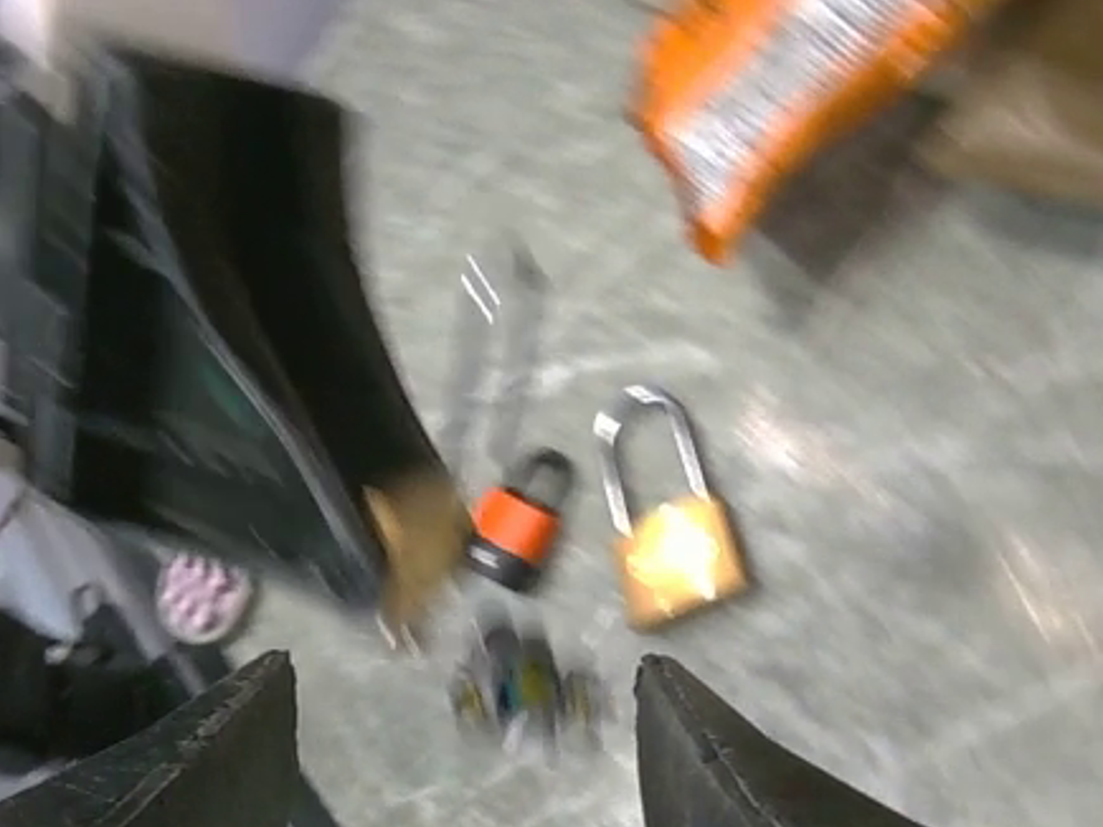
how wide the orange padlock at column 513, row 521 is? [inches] 1.7 inches
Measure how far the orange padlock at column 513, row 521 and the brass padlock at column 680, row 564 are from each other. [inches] 3.7 inches
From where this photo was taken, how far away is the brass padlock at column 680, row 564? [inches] 17.1 inches
